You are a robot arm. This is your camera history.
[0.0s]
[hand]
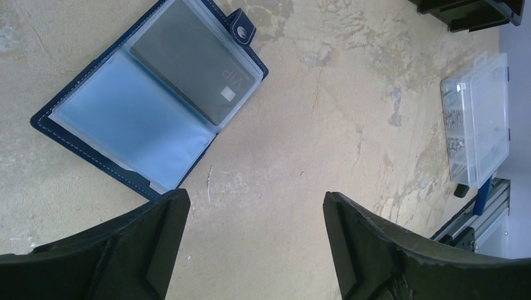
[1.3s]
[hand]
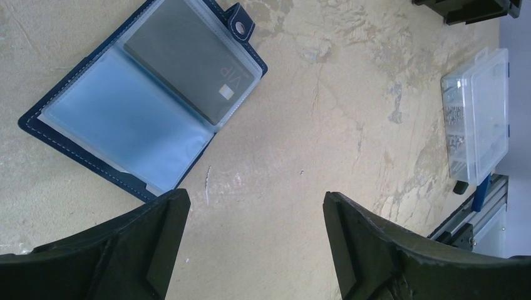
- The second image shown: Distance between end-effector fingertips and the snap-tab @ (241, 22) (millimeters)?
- My estimate: 144 millimeters.
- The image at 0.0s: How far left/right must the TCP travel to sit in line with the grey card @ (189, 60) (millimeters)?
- 54 millimeters to the left or so.
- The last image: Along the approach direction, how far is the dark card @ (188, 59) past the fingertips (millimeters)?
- Roughly 102 millimeters.
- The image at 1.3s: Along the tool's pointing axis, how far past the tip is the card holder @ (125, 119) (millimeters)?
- The card holder @ (125, 119) is 58 millimeters ahead.
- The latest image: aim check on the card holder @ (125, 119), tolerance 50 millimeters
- No
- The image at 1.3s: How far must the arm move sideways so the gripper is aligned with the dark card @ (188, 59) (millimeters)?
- It's 52 millimeters to the left.
